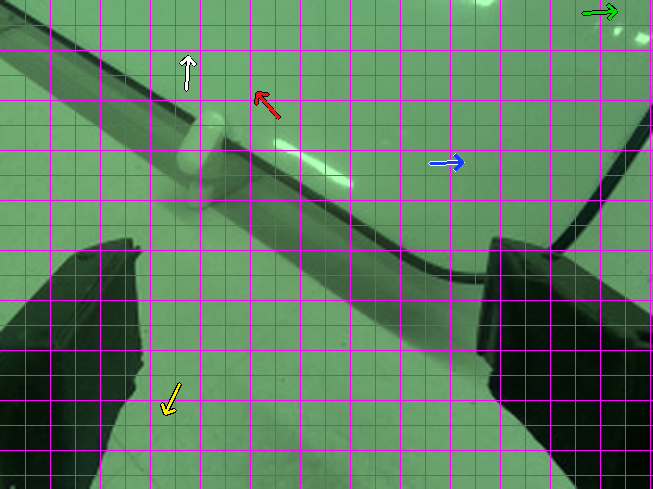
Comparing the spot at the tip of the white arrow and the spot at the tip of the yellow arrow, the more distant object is the spot at the tip of the white arrow.
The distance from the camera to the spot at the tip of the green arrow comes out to 14.6 cm.
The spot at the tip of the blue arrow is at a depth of 16.2 cm.
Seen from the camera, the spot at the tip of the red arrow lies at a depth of 18.5 cm.
